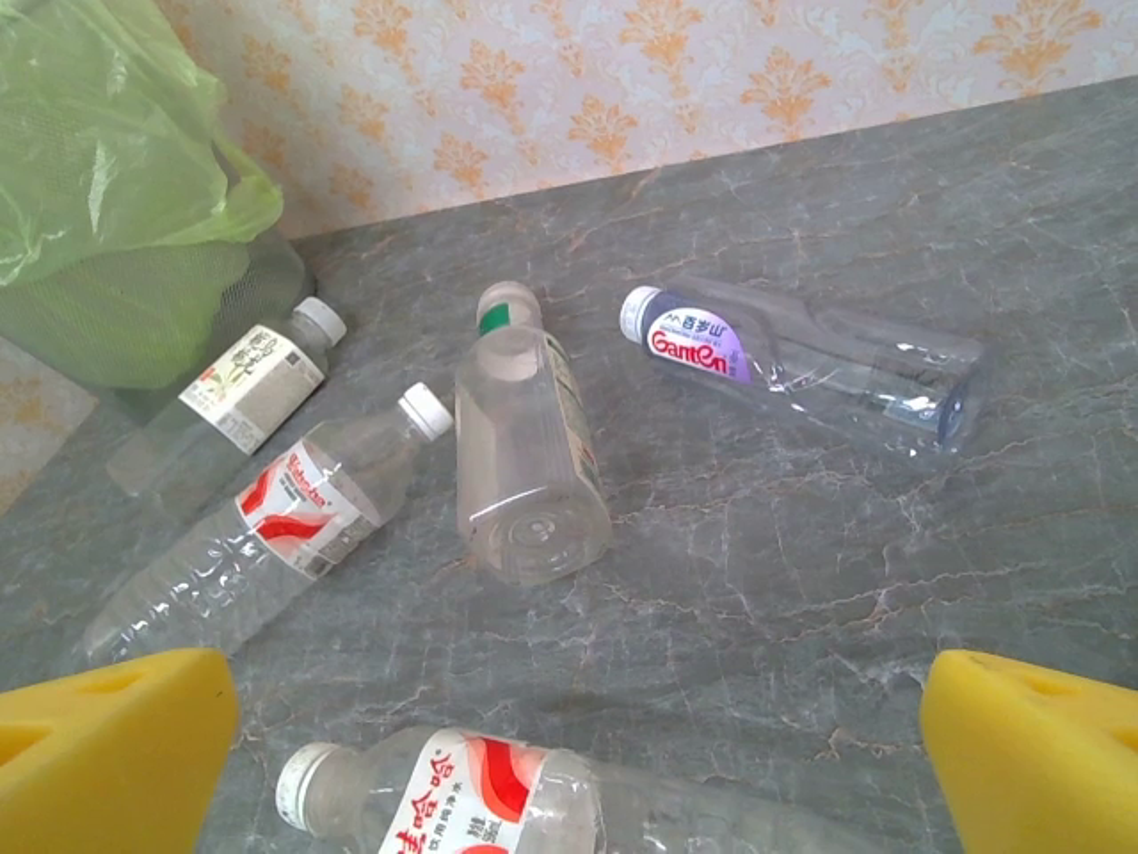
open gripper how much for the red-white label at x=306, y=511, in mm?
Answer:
64 millimeters
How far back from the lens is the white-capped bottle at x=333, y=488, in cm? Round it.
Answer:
37 centimeters
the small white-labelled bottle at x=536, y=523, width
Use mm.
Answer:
62 millimeters
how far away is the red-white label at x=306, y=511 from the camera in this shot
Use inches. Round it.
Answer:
14 inches
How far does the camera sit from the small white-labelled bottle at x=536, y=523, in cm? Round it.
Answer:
30 centimeters
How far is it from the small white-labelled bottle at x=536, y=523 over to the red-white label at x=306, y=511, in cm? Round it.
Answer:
14 centimeters
